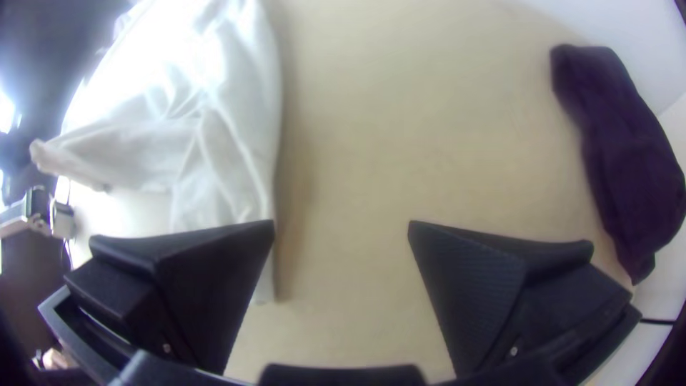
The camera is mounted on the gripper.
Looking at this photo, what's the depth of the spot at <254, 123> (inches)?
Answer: 9.1 in
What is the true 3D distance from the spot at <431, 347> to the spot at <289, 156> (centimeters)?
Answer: 20.7 cm
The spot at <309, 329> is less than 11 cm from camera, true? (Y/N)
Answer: N
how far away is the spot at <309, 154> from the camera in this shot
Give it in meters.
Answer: 0.213 m
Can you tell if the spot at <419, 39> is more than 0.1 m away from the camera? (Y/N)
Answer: Y
